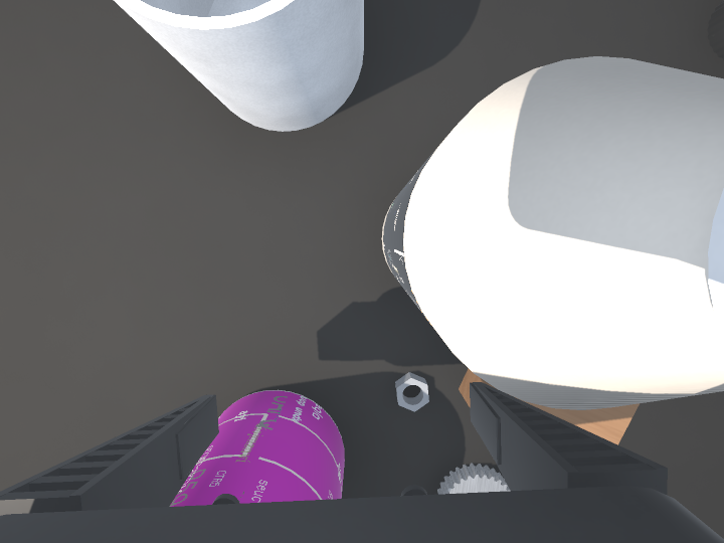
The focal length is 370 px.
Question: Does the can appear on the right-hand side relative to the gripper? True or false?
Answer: false

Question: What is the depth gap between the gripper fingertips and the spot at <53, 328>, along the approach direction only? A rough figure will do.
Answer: 6 centimetres

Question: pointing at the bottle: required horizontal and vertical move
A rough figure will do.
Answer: right 3 centimetres, up 6 centimetres

